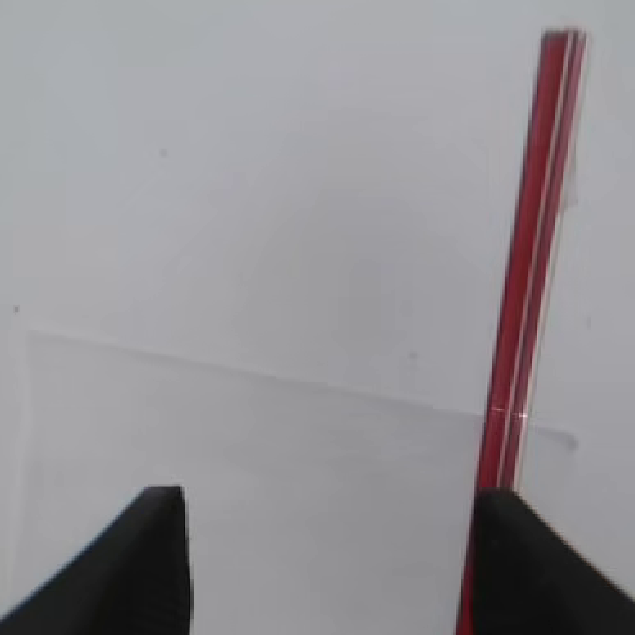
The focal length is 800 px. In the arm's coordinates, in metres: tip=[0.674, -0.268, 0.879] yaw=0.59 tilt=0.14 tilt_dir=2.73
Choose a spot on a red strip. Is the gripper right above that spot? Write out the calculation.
Red strip: pixel (552, 117)
Where the gripper would land: (358, 352)
Offset right in the image ~ 0.047 m
Offset up in the image ~ 0.063 m
Image right, in the arm's axes = (cos(yaw), sin(yaw)) = (cos(0.59), sin(0.59)) = (0.831, 0.556)
Image up, in the arm's axes = (-sin(yaw), cos(yaw)) = (-0.556, 0.831)
Move = offset right * image right + offset up * image up = 0.047 * (0.831, 0.556) + 0.063 * (-0.556, 0.831) = (0.004, 0.078) m
Goal = tip + move = (0.674, -0.268) + (0.004, 0.078) = (0.678, -0.190) m
Distance to move = sqrt(0.004**2 + 0.078**2) = 0.078 m
Lined up (within 0.02 m)? 0.078 >= 0.02, so no
